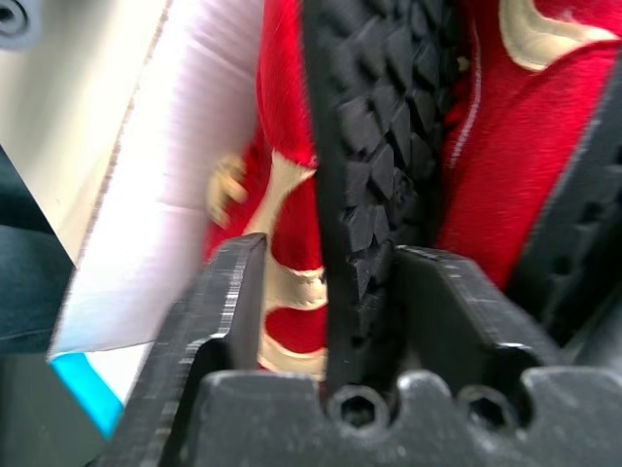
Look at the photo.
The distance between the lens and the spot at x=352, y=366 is 9.7 cm.
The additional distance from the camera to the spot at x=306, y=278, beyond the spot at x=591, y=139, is 2.5 cm.
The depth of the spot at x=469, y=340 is 6.4 cm.
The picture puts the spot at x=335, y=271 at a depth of 9.0 cm.
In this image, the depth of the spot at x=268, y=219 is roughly 10.8 cm.
